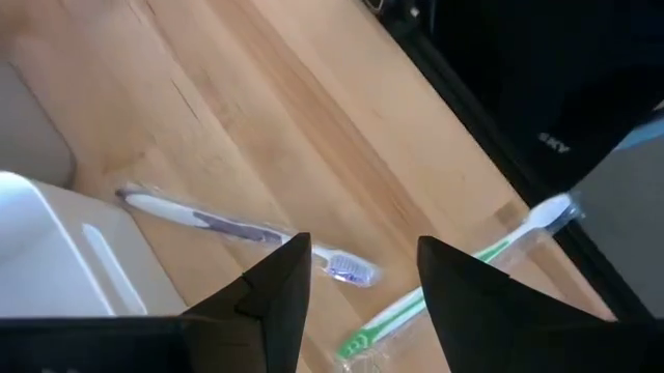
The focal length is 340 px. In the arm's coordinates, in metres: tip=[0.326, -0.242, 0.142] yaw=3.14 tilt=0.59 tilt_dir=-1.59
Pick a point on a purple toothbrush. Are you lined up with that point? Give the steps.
Purple toothbrush: at (223, 226)
Where the gripper would land: (349, 259)
Offset right in the picture ≈ -0.086 m
Offset up in the picture ≈ 0.023 m
Picture right, in the arm's axes = (cos(yaw), sin(yaw)) = (cos(3.14), sin(3.14)) = (-1.000, 0.002)
Picture up, in the arm's axes = (-sin(yaw), cos(yaw)) = (-0.002, -1.000)
Move = offset right · picture right + offset up · picture up = -0.086 · (-1.000, 0.002) + 0.023 · (-0.002, -1.000) = (0.086, -0.023) m
Target = tip + move = (0.326, -0.242) + (0.086, -0.023) = (0.412, -0.265) m
Length of the move = √(0.086² + (-0.023)²) = 0.089 m
Lined up (within 0.02 m)? 0.089 ≥ 0.02, so no
